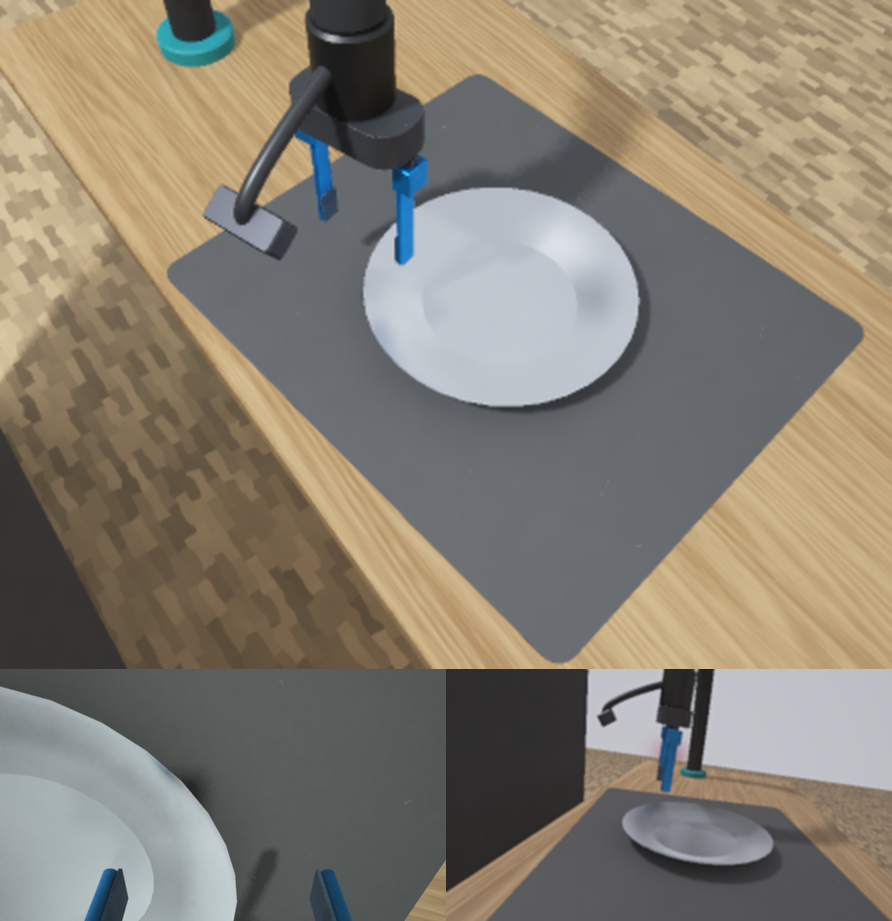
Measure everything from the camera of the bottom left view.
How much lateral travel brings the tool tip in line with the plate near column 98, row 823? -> 7.1 centimeters left
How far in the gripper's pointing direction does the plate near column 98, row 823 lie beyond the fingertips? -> approx. 5.7 centimeters
